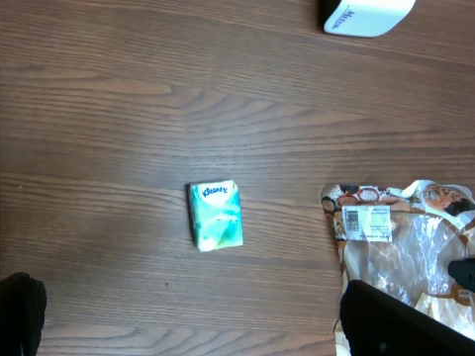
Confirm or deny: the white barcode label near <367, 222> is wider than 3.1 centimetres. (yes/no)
yes
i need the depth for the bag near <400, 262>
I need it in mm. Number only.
399
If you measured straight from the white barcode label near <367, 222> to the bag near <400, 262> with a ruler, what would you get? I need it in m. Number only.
0.07
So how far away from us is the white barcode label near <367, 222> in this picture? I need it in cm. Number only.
40
